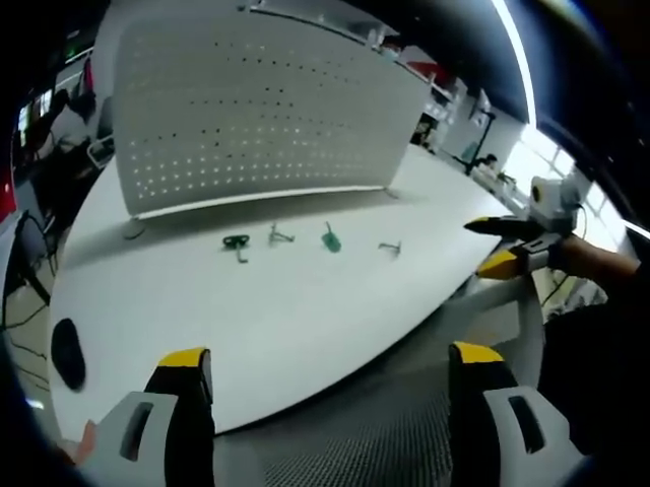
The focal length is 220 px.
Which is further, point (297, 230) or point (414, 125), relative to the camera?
point (414, 125)

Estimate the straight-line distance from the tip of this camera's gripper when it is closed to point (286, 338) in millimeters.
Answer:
140

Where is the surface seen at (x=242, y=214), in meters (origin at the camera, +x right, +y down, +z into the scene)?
(-0.164, -0.065, 0.387)

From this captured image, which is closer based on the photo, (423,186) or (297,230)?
(297,230)

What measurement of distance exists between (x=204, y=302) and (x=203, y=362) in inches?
7.74

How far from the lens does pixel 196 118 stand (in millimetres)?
250

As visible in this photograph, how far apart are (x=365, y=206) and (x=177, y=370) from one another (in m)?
0.519

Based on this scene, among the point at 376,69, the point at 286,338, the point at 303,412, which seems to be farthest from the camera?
the point at 376,69

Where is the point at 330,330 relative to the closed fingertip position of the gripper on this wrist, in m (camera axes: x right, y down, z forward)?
(0.006, 0.056, 0.142)

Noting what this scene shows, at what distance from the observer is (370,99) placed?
1.290 feet

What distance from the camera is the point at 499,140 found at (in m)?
3.276

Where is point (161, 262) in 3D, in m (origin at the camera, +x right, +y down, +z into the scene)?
(-0.253, 0.021, 0.258)

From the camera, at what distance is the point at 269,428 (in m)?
0.158

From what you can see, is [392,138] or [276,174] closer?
[276,174]

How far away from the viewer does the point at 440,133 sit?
11.315ft

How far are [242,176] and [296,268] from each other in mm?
214

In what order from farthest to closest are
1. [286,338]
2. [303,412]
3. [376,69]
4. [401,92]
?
[401,92]
[376,69]
[286,338]
[303,412]

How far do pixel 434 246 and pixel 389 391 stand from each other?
1.243ft

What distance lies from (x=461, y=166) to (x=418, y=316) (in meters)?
2.192

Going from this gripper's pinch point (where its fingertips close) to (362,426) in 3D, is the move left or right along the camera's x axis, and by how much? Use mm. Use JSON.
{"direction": "right", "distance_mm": 40}

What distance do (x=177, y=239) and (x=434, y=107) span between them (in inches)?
170.46

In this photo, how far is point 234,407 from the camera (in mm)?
163

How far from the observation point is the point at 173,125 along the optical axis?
234 mm

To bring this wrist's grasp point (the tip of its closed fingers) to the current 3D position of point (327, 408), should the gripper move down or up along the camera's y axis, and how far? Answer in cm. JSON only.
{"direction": "down", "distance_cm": 12.5}

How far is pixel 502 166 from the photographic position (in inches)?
135.06

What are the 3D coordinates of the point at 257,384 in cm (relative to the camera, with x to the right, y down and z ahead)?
(-7.7, 14.7, 19.2)

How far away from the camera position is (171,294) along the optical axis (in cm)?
23.0
